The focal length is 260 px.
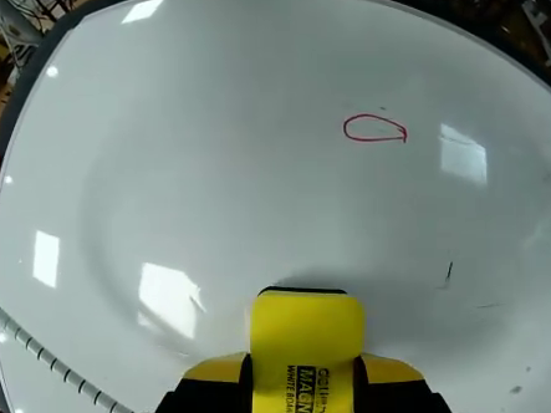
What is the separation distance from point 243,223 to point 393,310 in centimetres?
9.9

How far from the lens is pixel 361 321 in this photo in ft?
0.314

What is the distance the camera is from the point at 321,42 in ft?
0.548

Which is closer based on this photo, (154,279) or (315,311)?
(315,311)

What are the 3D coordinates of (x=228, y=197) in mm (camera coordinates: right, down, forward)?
(-27, -6, 148)

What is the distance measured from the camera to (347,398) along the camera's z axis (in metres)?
0.084

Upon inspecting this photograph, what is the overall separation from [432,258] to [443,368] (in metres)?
0.076

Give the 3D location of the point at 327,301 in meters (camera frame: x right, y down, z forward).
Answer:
(0.021, 0.038, 0.100)

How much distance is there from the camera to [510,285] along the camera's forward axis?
4.87 inches

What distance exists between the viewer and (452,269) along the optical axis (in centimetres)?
13.0

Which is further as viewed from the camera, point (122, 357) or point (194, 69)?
point (194, 69)

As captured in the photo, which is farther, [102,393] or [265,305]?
[102,393]

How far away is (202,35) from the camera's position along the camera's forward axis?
177mm

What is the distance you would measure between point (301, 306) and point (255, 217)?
0.060m

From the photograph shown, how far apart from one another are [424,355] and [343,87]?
0.179m

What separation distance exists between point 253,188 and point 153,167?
0.068 meters

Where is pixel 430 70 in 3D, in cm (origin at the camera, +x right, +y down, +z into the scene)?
(11.5, -11.2, 15.9)

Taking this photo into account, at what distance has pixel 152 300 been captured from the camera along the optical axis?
139 mm

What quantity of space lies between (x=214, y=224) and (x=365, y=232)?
0.276 ft

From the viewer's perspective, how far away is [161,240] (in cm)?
14.6

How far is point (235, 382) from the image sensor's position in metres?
0.071
